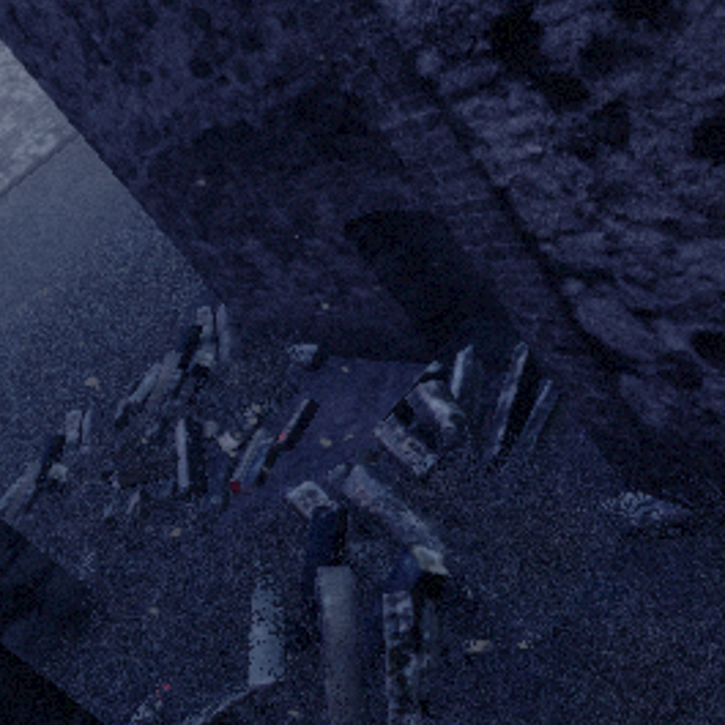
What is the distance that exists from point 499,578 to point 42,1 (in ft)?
18.4

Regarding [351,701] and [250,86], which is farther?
[250,86]

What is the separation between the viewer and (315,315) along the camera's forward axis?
7849mm

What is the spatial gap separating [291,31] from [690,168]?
2957mm

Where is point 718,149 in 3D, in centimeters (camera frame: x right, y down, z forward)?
(95, -57, 236)

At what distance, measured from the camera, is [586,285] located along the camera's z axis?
3259 mm

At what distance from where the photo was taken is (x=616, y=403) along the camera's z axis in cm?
374

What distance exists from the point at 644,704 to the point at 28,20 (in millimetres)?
6975

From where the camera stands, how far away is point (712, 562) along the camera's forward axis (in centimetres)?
365

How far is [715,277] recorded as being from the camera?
2.73 metres

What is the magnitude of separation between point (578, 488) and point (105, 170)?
25588 millimetres

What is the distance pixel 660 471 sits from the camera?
391cm

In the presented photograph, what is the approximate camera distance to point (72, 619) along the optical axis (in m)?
6.21

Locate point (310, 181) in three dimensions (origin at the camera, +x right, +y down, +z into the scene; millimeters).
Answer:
(-359, -1236, 5979)

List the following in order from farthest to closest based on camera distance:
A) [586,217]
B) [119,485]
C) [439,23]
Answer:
[119,485], [586,217], [439,23]

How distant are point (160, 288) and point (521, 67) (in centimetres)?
1162

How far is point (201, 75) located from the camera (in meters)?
5.87

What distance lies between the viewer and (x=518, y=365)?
227 inches

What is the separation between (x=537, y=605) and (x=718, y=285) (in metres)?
1.75

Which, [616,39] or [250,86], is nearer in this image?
[616,39]

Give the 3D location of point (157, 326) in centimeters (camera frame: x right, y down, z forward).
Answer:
(-273, -48, 1161)

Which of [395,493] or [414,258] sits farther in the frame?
[414,258]

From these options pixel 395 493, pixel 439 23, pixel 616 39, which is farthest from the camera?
pixel 395 493
